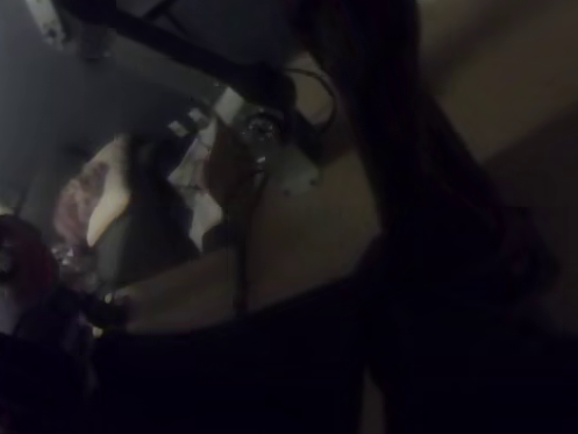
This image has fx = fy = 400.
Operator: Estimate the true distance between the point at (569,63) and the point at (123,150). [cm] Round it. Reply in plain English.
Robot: Measured in 3D, the distance from the point at (569,63) to the point at (123,150) is 222 centimeters.
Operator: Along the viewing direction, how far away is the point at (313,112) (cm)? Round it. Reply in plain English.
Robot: From the lens, the point at (313,112) is about 57 centimeters away.
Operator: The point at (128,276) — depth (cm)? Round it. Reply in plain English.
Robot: From the viewpoint of this photo, the point at (128,276) is 173 centimeters away.
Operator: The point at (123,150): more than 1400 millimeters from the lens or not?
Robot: Yep.
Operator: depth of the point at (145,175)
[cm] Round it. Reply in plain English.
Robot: Relative to the camera, the point at (145,175) sits at a depth of 205 centimeters.
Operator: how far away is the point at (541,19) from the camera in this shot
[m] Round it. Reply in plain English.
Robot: The point at (541,19) sits 0.39 meters from the camera.
